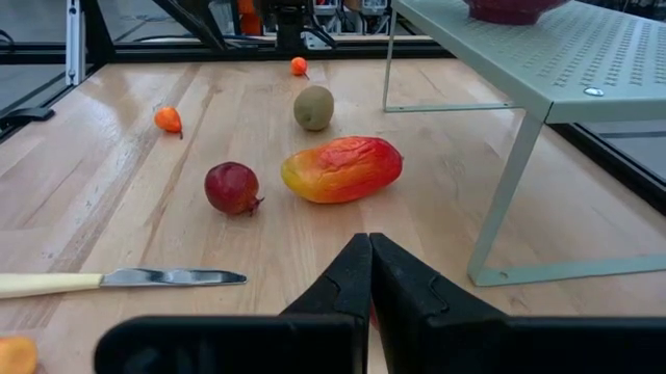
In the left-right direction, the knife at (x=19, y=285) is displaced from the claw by 0.24 metres to the left.
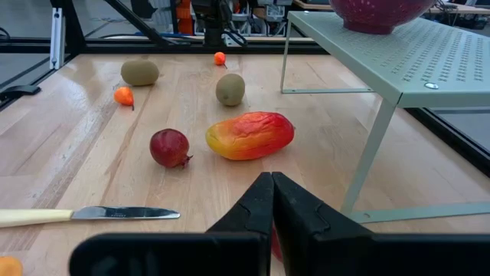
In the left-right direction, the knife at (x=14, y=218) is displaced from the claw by 0.24 metres to the left.
